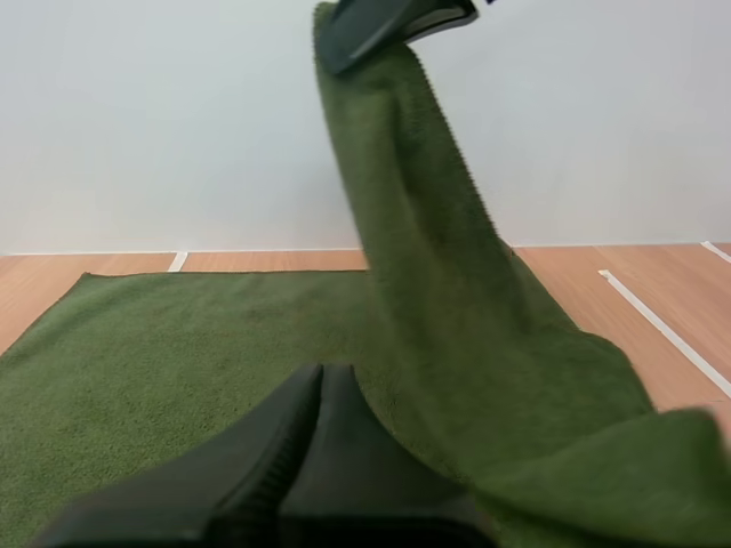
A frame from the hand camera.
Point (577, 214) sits 20in from the camera.
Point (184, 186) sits 18in from the camera.
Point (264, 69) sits 16in from the camera.
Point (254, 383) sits 12in from the camera.
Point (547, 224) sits 20in from the camera.
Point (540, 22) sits 16in from the camera.
